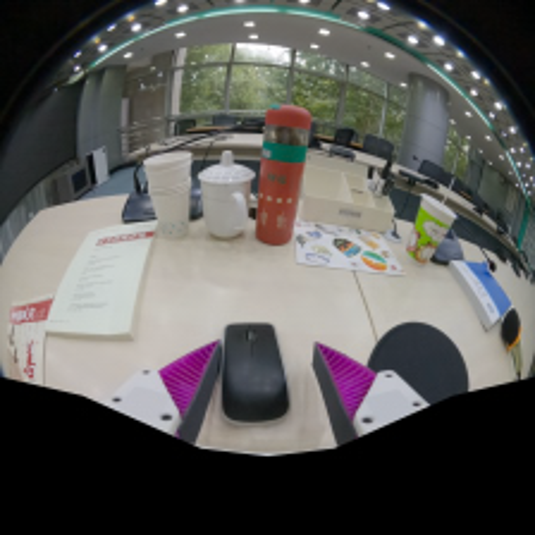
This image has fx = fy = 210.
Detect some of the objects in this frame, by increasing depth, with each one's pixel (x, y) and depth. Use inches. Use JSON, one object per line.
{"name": "black computer mouse", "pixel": [254, 385], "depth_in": 5.7}
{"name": "red bottle", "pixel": [287, 127], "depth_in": 9.1}
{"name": "white paper cup", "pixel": [165, 170], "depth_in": 10.0}
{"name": "green patterned paper cup", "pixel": [433, 220], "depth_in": 11.3}
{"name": "white ceramic mug", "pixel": [225, 206], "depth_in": 11.8}
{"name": "white paper cup", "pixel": [170, 208], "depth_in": 11.9}
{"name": "sticker sheet", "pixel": [316, 244], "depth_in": 14.3}
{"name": "black computer mouse", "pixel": [197, 201], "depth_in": 15.7}
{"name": "beige storage box", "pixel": [337, 197], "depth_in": 16.7}
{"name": "black office chair", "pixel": [342, 137], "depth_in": 88.5}
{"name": "black office chair", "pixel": [378, 146], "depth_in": 92.4}
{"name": "black office chair", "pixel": [218, 120], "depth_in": 128.3}
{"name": "black office chair", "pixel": [182, 125], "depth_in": 136.1}

